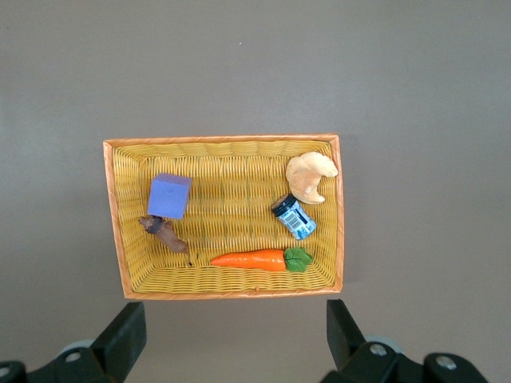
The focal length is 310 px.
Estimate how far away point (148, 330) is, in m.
0.626
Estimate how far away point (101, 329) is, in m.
0.625
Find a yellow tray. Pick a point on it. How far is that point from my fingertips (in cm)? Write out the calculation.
Where the fingertips would meet: pixel (237, 305), depth ~ 16.4 cm
Yellow tray: pixel (236, 171), depth ~ 57.8 cm
Forward = object depth - fingertip depth = 57.8 - 16.4 = 41.4 cm
Right of the fingertips ~ -2.8 cm
Down from the fingertips ~ -9.9 cm
Total distance = sqrt(forward**2 + right**2 + down**2) = sqrt(41.4**2 + (-2.8)**2 + (-9.9)**2) = 42.7 cm
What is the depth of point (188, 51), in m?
0.551
